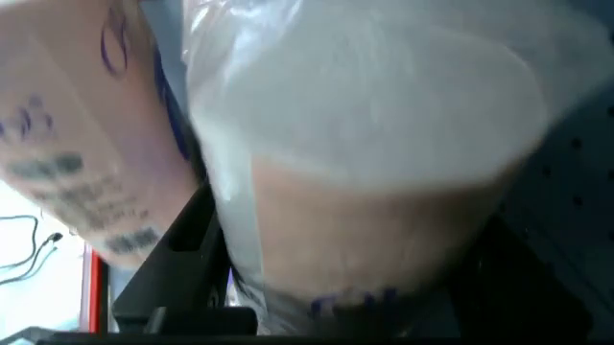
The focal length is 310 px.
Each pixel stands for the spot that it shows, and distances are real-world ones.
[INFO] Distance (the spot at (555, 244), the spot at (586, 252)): 1.4 cm
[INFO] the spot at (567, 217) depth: 17.7 cm
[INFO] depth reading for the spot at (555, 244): 18.2 cm
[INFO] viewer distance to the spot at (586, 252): 17.0 cm
